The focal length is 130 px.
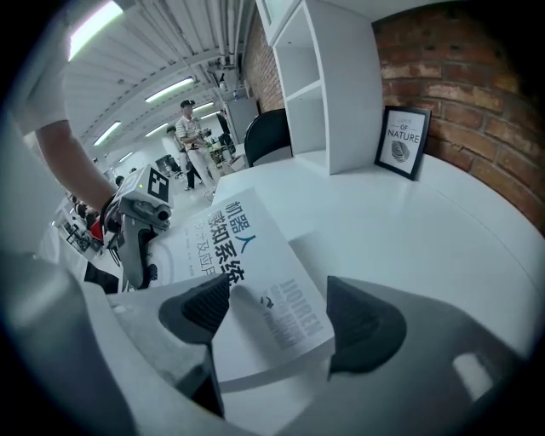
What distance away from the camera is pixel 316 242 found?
16.3cm

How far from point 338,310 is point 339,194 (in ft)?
0.712

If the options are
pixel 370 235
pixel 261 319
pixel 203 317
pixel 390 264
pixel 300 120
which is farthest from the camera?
pixel 300 120

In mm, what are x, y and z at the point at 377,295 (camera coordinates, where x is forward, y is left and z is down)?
(49, -53, 42)

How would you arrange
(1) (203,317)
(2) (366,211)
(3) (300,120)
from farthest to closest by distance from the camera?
(3) (300,120)
(2) (366,211)
(1) (203,317)

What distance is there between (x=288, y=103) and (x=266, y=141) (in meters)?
0.202

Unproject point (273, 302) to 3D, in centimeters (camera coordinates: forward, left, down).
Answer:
(9.4, 0.1, 7.3)

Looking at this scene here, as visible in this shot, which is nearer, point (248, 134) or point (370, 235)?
point (370, 235)

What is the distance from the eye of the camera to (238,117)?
76.56 inches

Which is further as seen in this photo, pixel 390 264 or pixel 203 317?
pixel 390 264

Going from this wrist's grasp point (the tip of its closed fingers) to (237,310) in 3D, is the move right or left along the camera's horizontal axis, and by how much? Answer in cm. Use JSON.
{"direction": "left", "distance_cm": 2.9}

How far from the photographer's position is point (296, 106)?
1.427 ft

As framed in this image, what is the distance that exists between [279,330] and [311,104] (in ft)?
2.241

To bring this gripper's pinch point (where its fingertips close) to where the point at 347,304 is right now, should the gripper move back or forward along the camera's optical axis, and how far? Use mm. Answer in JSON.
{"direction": "back", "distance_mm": 48}

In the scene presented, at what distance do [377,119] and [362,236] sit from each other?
0.334 m

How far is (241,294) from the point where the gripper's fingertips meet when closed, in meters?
0.032

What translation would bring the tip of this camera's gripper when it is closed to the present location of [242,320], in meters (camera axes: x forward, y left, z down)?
(-0.011, 0.022, 0.043)

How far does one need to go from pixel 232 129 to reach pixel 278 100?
1.363 metres

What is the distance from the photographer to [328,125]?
27.0cm

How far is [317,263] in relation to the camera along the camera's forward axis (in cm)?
13.9

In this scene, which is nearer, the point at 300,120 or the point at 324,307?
the point at 324,307

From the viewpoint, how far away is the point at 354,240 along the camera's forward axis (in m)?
0.151

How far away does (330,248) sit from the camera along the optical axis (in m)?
0.151

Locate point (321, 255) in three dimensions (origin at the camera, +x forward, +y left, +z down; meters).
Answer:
(0.147, -0.057, 0.049)

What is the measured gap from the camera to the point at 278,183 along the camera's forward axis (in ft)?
1.081

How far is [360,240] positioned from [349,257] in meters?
0.032

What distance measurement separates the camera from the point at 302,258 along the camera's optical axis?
14.8cm
